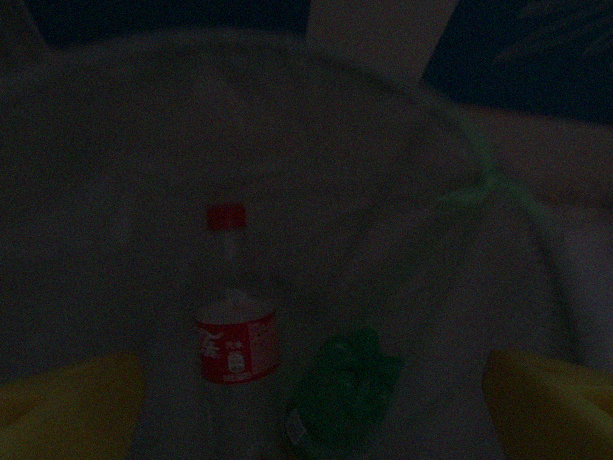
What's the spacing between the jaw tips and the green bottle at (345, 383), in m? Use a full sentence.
From the end effector fingertips to the green bottle at (345, 383) it is 0.155 m.
